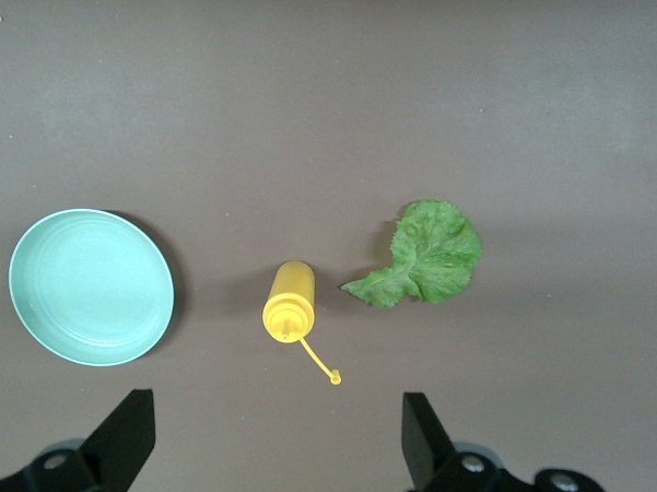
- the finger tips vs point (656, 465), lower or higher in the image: Higher.
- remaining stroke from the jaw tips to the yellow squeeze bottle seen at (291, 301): 22 centimetres.
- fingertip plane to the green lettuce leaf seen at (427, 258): 34 centimetres.
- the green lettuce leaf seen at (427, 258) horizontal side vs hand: Right.
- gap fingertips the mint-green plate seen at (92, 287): 44 centimetres.
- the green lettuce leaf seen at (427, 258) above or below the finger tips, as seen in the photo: Above.
